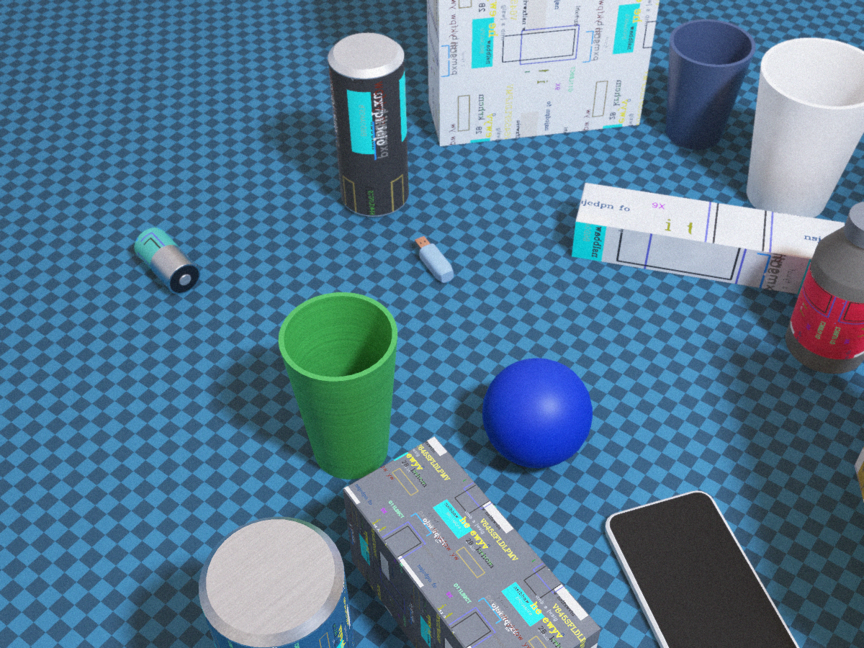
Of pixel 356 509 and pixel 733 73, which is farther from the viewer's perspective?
pixel 733 73

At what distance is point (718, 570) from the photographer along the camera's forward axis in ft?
1.99

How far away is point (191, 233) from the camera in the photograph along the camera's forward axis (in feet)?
2.67

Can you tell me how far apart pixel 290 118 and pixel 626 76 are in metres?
0.28

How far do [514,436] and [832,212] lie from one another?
0.36m

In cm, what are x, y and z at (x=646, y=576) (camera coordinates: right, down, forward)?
(12.2, 14.3, 60.6)

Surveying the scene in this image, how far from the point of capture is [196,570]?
62.1cm

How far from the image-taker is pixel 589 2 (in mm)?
803

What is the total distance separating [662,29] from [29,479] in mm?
681

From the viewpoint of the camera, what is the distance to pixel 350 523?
587mm

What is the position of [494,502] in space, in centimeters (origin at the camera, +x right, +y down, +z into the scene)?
(3.8, 10.8, 65.0)

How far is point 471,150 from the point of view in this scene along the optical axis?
879mm

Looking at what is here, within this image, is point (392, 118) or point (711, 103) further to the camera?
point (711, 103)

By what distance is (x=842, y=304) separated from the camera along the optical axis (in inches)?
26.31

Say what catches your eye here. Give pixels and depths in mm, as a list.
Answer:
- battery [167, 261]: 759 mm

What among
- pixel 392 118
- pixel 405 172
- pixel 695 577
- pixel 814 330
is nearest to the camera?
pixel 695 577

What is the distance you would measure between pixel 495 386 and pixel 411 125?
33.6 cm

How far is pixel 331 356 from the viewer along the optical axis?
0.65 meters
